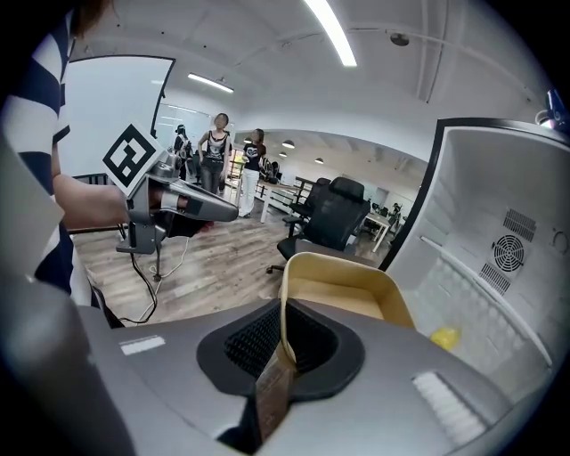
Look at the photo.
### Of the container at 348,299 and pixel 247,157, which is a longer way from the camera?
Pixel 247,157 is farther.

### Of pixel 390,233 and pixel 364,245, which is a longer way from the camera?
Pixel 390,233 is farther.

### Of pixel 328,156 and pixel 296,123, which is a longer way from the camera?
Pixel 328,156 is farther.

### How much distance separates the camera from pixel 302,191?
That's 3.07m.

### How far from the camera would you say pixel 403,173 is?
Its depth is about 3.17m.

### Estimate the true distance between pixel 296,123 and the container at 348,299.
3.62m

